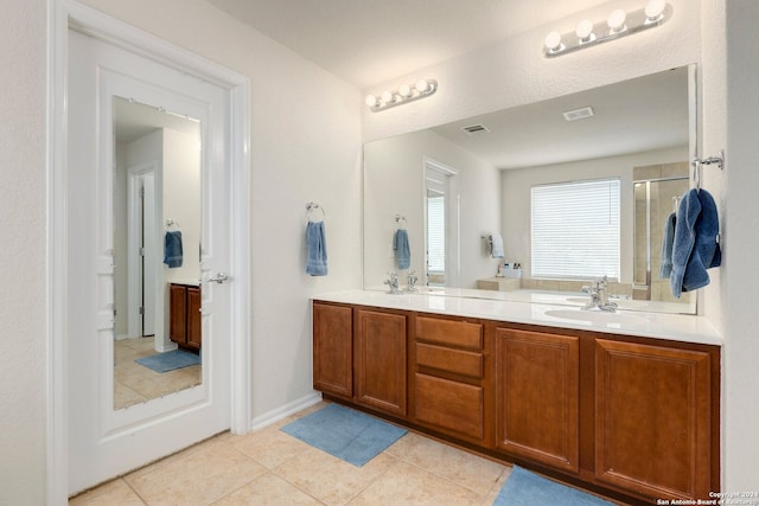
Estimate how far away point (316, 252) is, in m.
2.598
